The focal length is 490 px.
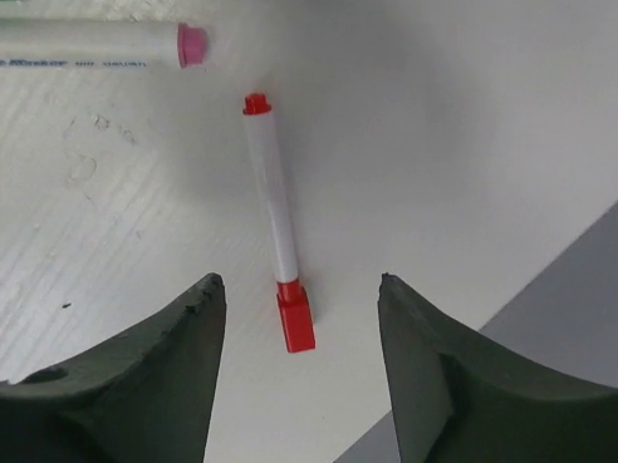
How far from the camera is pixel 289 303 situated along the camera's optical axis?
0.647ft

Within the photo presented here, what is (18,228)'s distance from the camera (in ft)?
0.568

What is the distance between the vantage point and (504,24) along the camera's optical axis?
166mm

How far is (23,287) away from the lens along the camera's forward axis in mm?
185

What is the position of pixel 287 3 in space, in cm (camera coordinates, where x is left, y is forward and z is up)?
(0.7, 15.2, 7.2)

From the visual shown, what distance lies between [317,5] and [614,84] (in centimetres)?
11.8

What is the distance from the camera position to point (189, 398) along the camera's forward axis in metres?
0.100

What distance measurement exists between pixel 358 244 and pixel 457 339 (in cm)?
10.6

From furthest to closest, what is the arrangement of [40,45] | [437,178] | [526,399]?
[437,178]
[40,45]
[526,399]

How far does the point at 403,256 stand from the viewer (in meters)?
0.205

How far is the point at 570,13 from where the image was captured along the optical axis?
16.7cm

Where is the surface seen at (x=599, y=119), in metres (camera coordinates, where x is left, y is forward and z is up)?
(-0.113, 0.189, 0.044)

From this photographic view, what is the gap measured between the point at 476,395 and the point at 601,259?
19.5 centimetres

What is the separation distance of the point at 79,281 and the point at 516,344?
199 millimetres

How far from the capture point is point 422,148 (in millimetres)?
183

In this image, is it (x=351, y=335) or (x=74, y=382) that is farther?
(x=351, y=335)

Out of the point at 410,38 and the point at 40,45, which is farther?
the point at 410,38

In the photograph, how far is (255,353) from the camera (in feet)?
0.713

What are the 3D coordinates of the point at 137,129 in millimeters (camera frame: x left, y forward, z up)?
(58, 164, 34)

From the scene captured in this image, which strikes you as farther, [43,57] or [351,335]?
[351,335]

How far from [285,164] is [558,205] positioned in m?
0.117

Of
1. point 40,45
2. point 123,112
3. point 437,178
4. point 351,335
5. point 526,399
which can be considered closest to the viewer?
point 526,399

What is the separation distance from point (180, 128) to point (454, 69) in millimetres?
97
